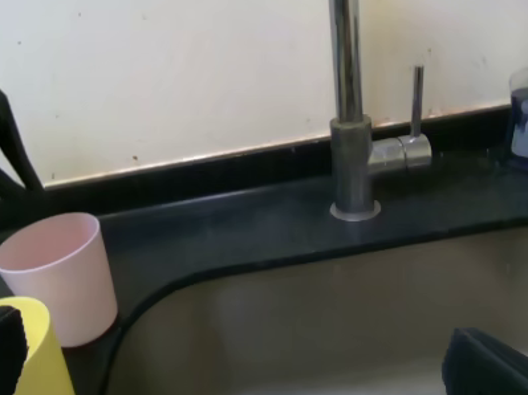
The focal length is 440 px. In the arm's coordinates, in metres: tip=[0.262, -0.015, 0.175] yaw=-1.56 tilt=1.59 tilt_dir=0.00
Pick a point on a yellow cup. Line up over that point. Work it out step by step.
Yellow cup: at (55, 390)
Going straight down, the gripper lands: below the picture
Offset right in the picture ~ -0.120 m
Offset up in the picture ~ 0.078 m
Picture right, in the arm's axes = (cos(yaw), sin(yaw)) = (cos(-1.56), sin(-1.56)) = (0.011, -1.000)
Picture up, in the arm's axes = (-sin(yaw), cos(yaw)) = (1.000, 0.011)
Move = offset right * picture right + offset up * picture up = -0.120 * (0.011, -1.000) + 0.078 * (1.000, 0.011) = (0.077, 0.121) m
New position = tip + move = (0.262, -0.015) + (0.077, 0.121) = (0.339, 0.106) m
Length of the move = sqrt(0.077**2 + 0.121**2) = 0.143 m
Lined up before moving (within 0.02 m)? 0.143 >= 0.02, so no
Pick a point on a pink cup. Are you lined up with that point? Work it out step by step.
Pink cup: at (57, 265)
Going straight down, the gripper lands: below the picture
Offset right in the picture ~ -0.139 m
Offset up in the picture ~ 0.157 m
Picture right, in the arm's axes = (cos(yaw), sin(yaw)) = (cos(-1.56), sin(-1.56)) = (0.011, -1.000)
Picture up, in the arm's axes = (-sin(yaw), cos(yaw)) = (1.000, 0.011)
Move = offset right * picture right + offset up * picture up = -0.139 * (0.011, -1.000) + 0.157 * (1.000, 0.011) = (0.155, 0.141) m
New position = tip + move = (0.262, -0.015) + (0.155, 0.141) = (0.417, 0.126) m
Length of the move = sqrt(0.155**2 + 0.141**2) = 0.210 m
Lined up (within 0.02 m)? 0.210 >= 0.02, so no
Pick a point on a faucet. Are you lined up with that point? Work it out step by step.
Faucet: at (366, 159)
Going straight down, the gripper lands: below the picture
Offset right in the picture ~ 0.094 m
Offset up in the picture ~ 0.286 m
Picture right, in the arm's axes = (cos(yaw), sin(yaw)) = (cos(-1.56), sin(-1.56)) = (0.011, -1.000)
Picture up, in the arm's axes = (-sin(yaw), cos(yaw)) = (1.000, 0.011)
Move = offset right * picture right + offset up * picture up = 0.094 * (0.011, -1.000) + 0.286 * (1.000, 0.011) = (0.287, -0.091) m
New position = tip + move = (0.262, -0.015) + (0.287, -0.091) = (0.549, -0.106) m
Length of the move = sqrt(0.287**2 + (-0.091)**2) = 0.301 m
Lined up (within 0.02 m)? 0.301 >= 0.02, so no
